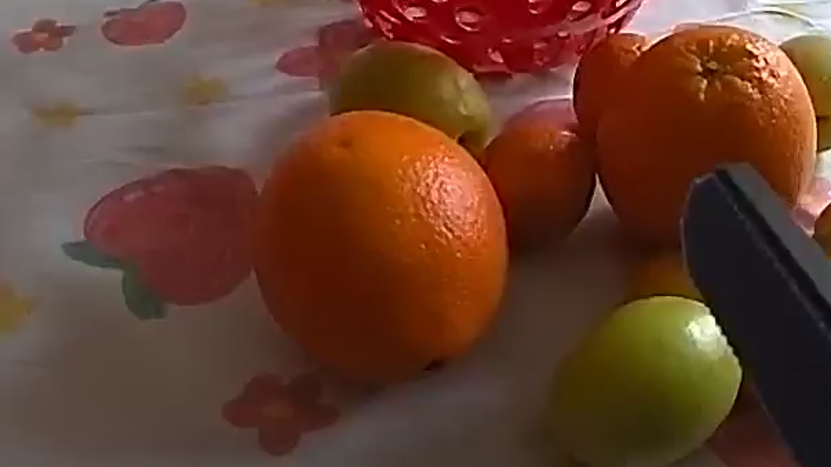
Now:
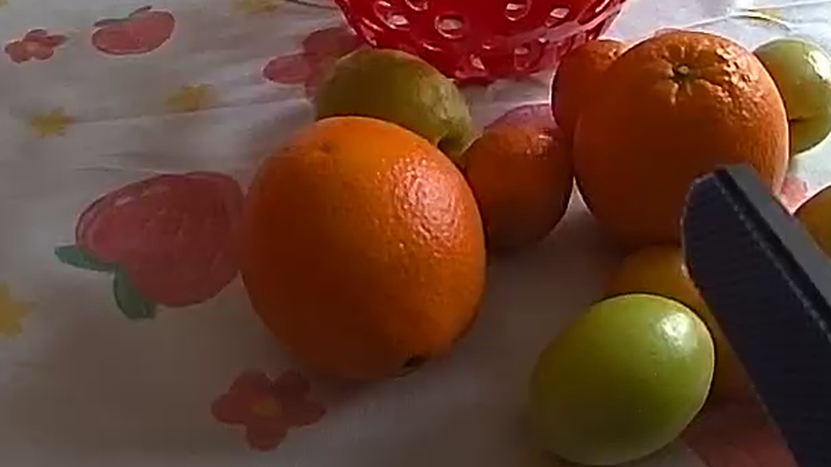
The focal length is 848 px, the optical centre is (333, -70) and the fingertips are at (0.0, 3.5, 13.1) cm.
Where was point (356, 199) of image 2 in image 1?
[377, 196]
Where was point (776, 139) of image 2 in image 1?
[804, 137]
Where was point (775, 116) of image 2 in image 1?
[803, 113]
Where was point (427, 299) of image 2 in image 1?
[449, 300]
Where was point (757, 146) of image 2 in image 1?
[786, 144]
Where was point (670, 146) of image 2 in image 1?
[696, 143]
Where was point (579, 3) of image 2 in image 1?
out of view
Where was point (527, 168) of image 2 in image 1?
[548, 165]
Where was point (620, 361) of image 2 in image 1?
[646, 365]
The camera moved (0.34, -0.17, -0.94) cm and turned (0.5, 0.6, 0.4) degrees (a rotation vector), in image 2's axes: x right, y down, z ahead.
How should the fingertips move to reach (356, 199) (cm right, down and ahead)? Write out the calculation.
Match in image 1: (377, 196)
Lens distortion: too large to triangulate
Depth ≈ 24.0 cm
Right of the camera ≈ 0.7 cm
Down from the camera ≈ 7.9 cm
From the fingertips = (right, down, depth) - fingertips = (0.7, 7.9, 24.0) - (0.0, 3.5, 13.1) = (0.7, 4.4, 10.9) cm
Would the fingertips close on that exact spot? no
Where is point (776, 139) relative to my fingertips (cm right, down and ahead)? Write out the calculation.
Match in image 1: (804, 137)
Lens distortion: too large to triangulate
Depth ≈ 25.6 cm
Right of the camera ≈ 15.2 cm
Down from the camera ≈ 7.2 cm
From the fingertips = (right, down, depth) - fingertips = (15.2, 7.2, 25.6) - (0.0, 3.5, 13.1) = (15.2, 3.7, 12.5) cm
Would the fingertips close on that exact spot? no
